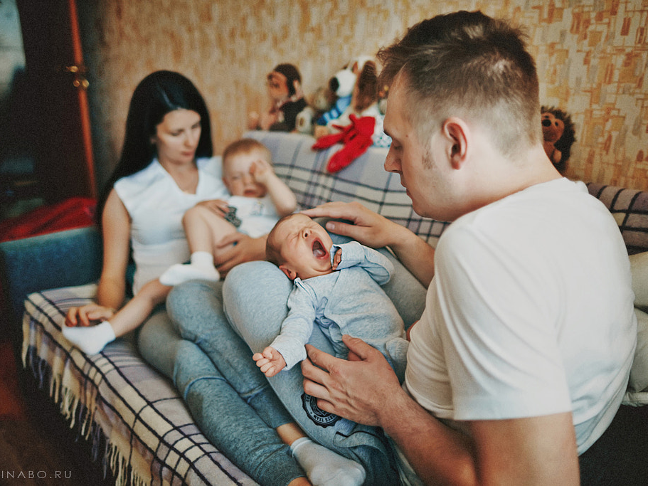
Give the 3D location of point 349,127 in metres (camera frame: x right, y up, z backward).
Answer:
(0.10, 0.46, -1.73)

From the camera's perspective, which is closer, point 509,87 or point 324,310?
point 509,87

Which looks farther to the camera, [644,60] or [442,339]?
[644,60]

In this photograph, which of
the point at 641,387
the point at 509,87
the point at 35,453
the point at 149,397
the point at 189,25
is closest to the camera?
the point at 509,87

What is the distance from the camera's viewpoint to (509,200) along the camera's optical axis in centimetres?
63

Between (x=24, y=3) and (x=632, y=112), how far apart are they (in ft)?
11.8

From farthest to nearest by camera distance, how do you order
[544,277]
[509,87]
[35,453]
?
1. [35,453]
2. [509,87]
3. [544,277]

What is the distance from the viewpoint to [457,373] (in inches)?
23.2

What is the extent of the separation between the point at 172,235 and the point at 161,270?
15 cm

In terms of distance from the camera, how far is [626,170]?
1.28 m

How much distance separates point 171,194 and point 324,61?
0.97 metres

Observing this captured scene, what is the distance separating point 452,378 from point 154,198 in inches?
57.2

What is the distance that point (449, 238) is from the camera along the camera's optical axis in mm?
598

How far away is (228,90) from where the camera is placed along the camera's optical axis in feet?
8.80

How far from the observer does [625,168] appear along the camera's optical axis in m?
1.28

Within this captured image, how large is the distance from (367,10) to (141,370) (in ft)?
5.37

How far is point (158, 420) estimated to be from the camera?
1.08m

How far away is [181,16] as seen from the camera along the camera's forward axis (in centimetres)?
280

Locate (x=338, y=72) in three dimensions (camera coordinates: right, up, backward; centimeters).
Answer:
(6, 72, -184)

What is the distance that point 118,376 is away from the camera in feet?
4.13

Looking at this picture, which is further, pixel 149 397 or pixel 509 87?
pixel 149 397

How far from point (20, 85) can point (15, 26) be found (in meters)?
0.37

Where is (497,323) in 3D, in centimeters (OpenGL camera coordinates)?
(21, -10, -54)
